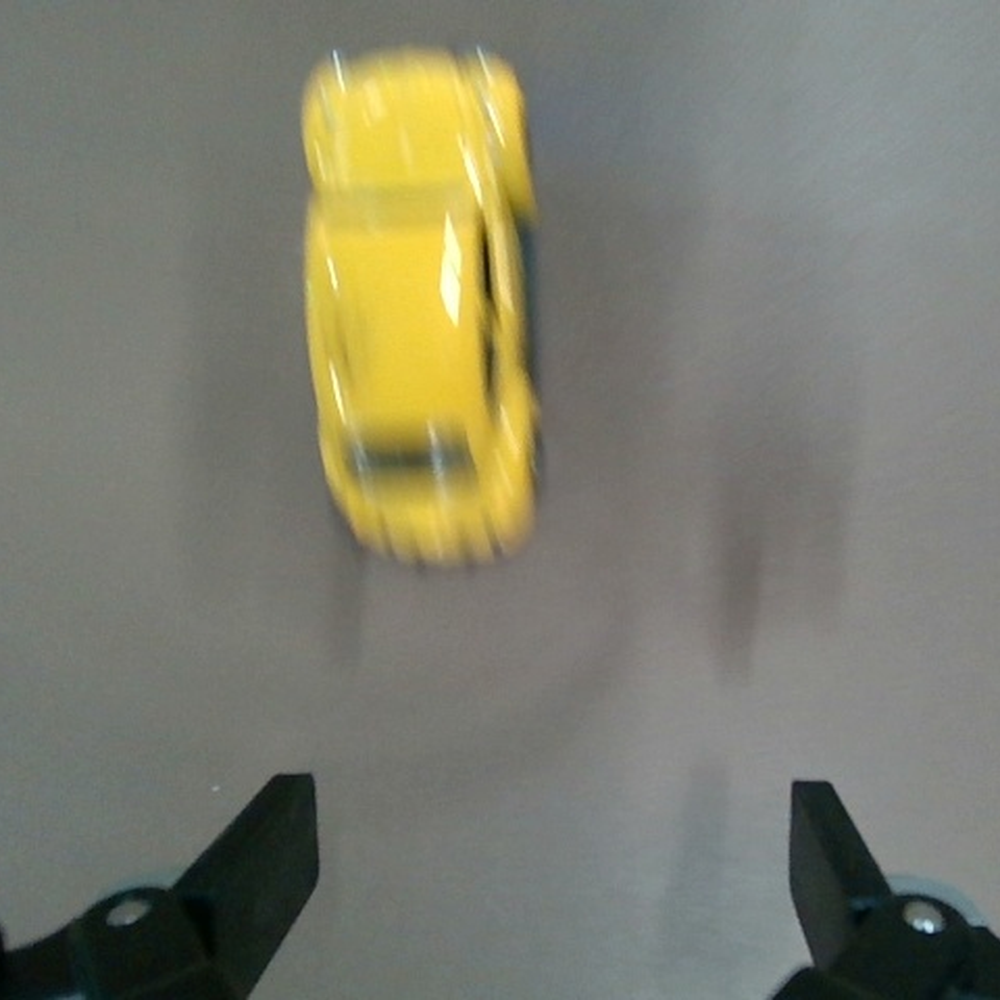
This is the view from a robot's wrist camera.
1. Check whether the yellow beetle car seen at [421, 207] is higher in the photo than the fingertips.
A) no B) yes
B) yes
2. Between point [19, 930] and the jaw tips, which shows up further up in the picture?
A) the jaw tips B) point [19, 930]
A) the jaw tips
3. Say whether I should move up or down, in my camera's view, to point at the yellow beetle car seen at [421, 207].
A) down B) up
B) up
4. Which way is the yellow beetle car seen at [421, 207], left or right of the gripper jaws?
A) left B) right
A) left
